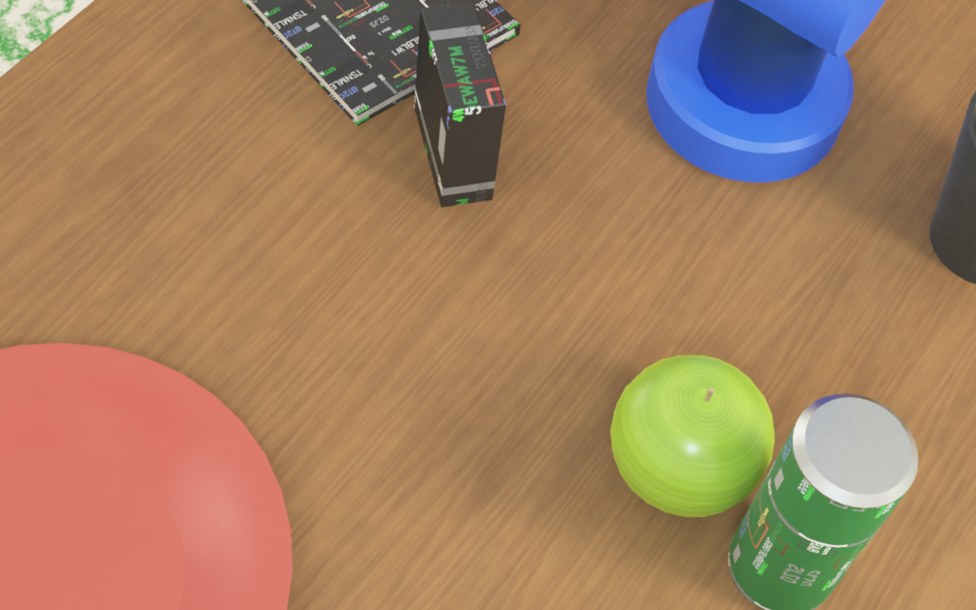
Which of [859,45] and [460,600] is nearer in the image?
[460,600]

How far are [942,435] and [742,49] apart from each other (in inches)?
9.04

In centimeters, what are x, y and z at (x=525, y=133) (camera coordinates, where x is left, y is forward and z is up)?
(-2.2, 87.3, 9.9)

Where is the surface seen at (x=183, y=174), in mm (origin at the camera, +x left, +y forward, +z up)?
(168, 838, 72)

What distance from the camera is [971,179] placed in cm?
78.2

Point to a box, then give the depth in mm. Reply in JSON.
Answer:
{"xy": [458, 104], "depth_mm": 772}

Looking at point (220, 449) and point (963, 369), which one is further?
point (963, 369)

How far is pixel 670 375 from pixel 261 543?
0.208 meters

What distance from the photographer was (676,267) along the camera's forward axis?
0.832 m

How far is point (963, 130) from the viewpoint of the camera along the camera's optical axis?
0.783 m

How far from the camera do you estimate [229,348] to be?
78.3cm

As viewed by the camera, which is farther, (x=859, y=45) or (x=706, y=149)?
(x=859, y=45)

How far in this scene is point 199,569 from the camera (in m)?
0.712

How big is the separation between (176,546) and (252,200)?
0.677 ft

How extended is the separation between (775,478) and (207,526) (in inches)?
10.53

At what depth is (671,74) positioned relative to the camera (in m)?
0.859

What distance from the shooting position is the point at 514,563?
28.86 inches

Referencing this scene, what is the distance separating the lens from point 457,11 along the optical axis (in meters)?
0.805
